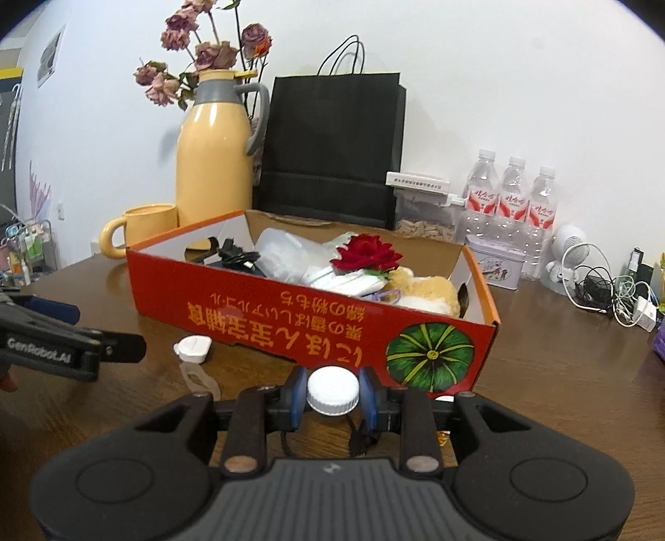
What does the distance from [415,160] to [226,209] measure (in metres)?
0.377

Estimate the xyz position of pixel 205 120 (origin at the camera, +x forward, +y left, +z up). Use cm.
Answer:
(40.8, 20.7, 28.9)

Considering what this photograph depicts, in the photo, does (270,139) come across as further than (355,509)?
Yes

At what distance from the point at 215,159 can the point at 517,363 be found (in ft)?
1.631

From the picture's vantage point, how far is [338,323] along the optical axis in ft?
0.685

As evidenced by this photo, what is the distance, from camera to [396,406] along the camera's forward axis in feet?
0.308

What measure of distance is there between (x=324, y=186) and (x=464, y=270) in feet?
1.024

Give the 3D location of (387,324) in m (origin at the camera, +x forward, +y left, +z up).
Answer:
(0.198, -0.035, -0.016)

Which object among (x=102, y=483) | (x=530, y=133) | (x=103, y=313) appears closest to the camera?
(x=102, y=483)

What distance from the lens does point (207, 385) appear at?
0.200 m

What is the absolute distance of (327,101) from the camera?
0.476m

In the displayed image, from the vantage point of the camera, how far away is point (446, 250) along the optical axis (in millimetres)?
384

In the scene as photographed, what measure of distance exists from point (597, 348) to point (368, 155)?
46.6 cm

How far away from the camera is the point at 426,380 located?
20.8 cm

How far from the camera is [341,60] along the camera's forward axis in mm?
519

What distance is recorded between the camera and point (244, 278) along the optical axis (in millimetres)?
217

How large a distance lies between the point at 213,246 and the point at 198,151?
181 millimetres

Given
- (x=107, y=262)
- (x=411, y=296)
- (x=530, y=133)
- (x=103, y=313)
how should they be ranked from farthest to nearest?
(x=530, y=133)
(x=107, y=262)
(x=103, y=313)
(x=411, y=296)

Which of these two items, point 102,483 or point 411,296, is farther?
point 411,296

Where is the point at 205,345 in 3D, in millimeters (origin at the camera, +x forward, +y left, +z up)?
(232, 103, -36)

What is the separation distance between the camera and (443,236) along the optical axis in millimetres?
472

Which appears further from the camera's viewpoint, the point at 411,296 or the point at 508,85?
the point at 508,85

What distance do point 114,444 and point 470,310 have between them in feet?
0.852
